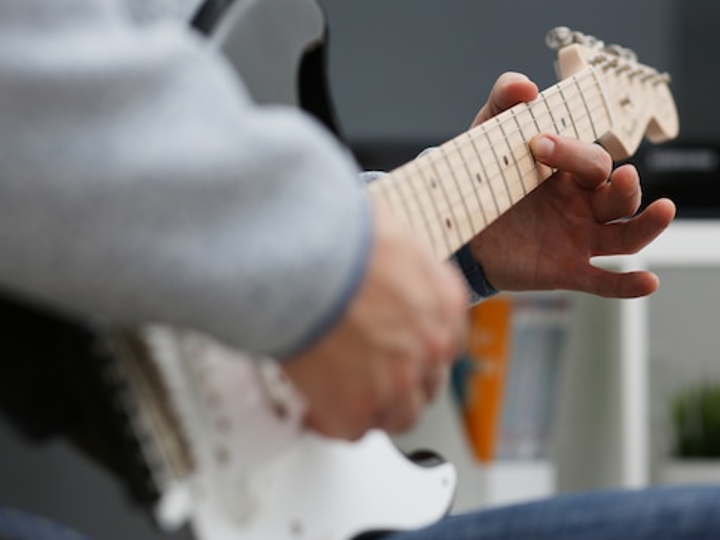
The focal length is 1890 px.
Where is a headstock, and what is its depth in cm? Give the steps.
Location: (621, 90)
Endpoints: (561, 27), (667, 139)
Size in pixels = √((667 - 561)² + (139 - 27)²) = 154 px
Real size ≈ 9.1 cm
Depth = focal length × real size / size in pixels = 1890 × 9.1 / 154 = 111.7 cm
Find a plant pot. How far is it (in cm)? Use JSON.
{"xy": [710, 470], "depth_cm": 171.9}
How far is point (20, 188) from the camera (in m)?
0.70
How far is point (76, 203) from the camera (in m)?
0.70
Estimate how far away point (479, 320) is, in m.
1.69
